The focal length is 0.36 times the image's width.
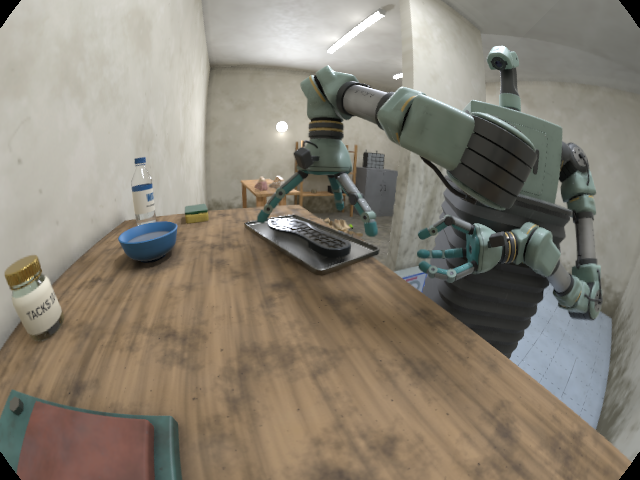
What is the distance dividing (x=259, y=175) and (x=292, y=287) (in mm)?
3663

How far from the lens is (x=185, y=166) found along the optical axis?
64.92 inches

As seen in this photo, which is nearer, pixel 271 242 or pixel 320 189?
pixel 271 242

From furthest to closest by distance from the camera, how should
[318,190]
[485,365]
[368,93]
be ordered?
[318,190], [368,93], [485,365]

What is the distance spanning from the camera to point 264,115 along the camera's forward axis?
3.315 meters

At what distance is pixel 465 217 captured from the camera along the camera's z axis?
0.423m

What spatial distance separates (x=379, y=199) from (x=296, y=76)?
269.3 cm

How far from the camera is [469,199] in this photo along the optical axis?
0.226m

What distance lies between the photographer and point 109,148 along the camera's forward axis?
17.24 inches

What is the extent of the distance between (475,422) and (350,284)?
0.235 meters

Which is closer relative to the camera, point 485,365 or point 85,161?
point 485,365

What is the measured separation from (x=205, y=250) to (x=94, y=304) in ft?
0.754

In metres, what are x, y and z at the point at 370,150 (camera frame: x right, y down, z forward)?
(0.994, -1.762, 4.246)

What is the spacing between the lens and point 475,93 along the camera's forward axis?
1385 mm

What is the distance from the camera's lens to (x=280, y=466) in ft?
0.308

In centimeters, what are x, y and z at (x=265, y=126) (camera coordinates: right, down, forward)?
(-88.9, -185.2, 339.0)

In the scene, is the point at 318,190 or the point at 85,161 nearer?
the point at 85,161

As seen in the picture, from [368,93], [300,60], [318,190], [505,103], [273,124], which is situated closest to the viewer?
[368,93]

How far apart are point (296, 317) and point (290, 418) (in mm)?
122

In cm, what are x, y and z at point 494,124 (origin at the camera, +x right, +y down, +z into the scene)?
(16.3, -10.8, 15.3)

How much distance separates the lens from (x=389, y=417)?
0.131 meters

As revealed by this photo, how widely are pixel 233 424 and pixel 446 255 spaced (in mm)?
454

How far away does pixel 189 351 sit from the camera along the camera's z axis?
0.585 feet
